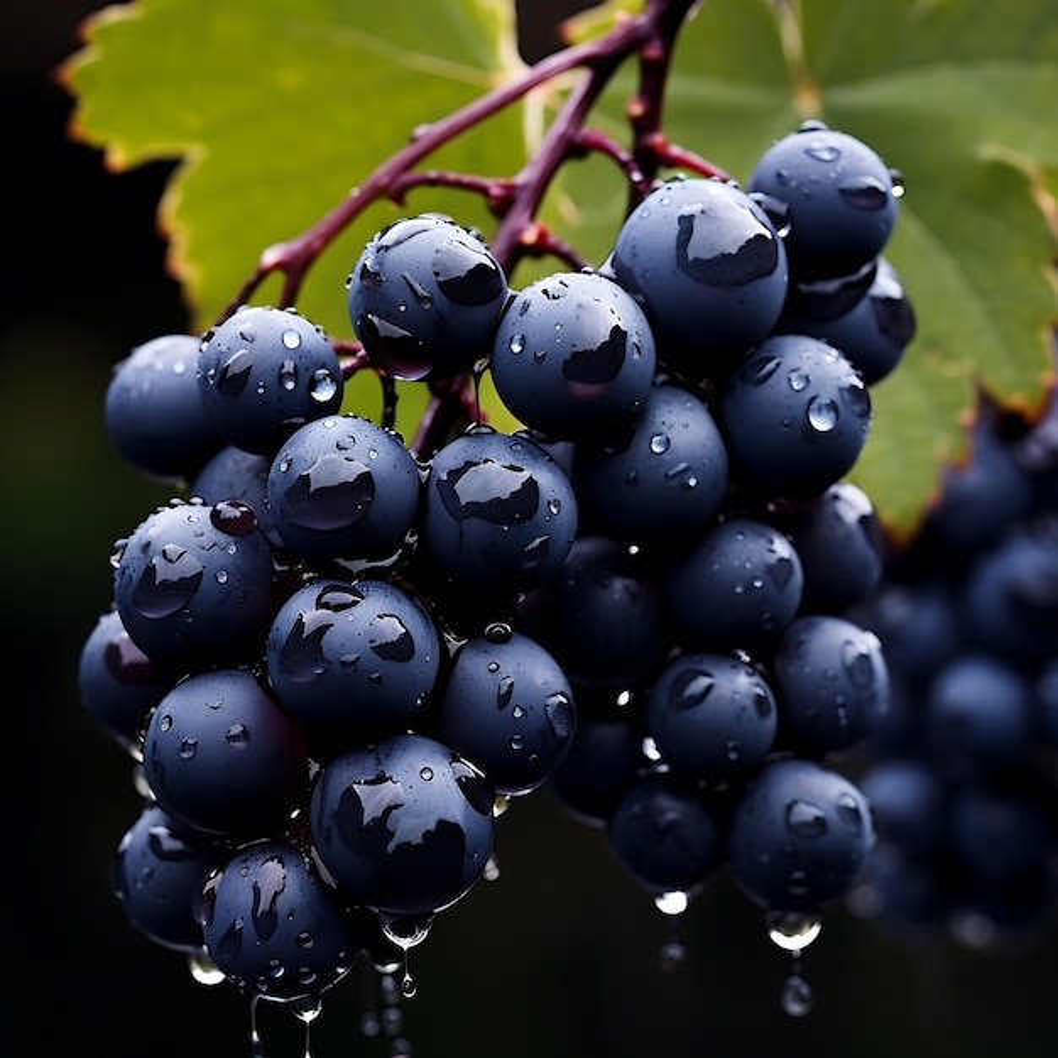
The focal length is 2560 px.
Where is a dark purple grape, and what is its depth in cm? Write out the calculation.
Pixel: (702, 271)
Endpoints: (676, 179), (727, 357)
Span in the image = sqrt((727 - 676)^2 + (357 - 179)^2) = 185 px
Real span ≈ 1.8 cm
Distance = focal length * real span / span in the image = 2560 * 1.8 / 185 = 24.9 cm
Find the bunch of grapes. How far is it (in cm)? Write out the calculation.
Pixel: (512, 575)
Endpoints: (114, 872), (898, 291)
Span in the image = sqrt((898 - 114)^2 + (872 - 291)^2) = 976 px
Real span ≈ 9.5 cm
Distance = focal length * real span / span in the image = 2560 * 9.5 / 976 = 24.9 cm
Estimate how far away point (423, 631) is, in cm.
23.8
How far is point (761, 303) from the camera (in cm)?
25.5
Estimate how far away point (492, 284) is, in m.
0.25
